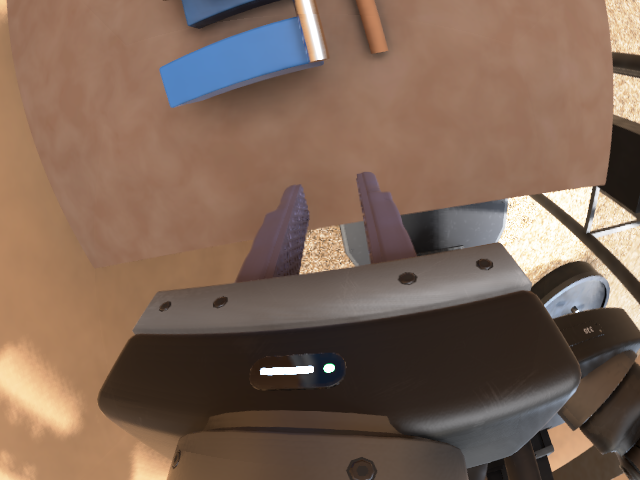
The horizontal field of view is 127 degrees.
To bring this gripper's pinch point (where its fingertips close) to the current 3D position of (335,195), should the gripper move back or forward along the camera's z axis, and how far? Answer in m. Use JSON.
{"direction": "forward", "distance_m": 0.076}

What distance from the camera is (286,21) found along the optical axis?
0.127 meters

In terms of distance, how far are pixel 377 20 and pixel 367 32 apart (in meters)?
0.013

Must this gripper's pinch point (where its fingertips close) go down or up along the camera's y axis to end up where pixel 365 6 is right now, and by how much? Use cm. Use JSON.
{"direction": "up", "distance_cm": 14.2}

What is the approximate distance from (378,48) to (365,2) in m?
0.038

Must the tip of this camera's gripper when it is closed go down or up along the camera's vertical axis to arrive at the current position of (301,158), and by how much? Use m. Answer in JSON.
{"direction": "up", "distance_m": 0.042}

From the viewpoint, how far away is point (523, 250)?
47.06 inches

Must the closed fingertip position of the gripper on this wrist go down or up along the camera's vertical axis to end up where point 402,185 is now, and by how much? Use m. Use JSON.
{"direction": "up", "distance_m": 0.021}

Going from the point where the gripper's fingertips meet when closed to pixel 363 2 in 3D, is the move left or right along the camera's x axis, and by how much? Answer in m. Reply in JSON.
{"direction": "right", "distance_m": 0.024}

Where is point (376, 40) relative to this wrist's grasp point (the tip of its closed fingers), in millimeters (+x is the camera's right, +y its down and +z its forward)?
(34, -120, -8)

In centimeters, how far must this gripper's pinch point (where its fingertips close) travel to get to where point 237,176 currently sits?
11.4

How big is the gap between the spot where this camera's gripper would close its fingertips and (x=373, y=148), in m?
0.081

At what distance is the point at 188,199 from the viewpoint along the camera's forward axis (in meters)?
0.269

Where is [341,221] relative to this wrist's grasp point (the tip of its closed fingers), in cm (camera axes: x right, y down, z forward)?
(1.3, 1.1, 9.0)

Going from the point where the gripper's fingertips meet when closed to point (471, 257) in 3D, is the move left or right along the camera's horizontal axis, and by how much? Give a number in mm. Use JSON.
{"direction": "right", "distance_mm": 32}

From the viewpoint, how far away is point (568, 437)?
6.643 feet

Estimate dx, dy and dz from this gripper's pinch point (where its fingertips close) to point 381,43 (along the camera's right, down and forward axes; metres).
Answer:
(0.038, -0.118, -0.007)

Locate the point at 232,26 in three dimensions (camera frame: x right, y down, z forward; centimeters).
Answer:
(-7.1, -17.4, 18.2)

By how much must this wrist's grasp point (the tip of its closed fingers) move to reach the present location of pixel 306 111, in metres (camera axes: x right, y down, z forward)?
(-0.019, -0.077, 0.038)
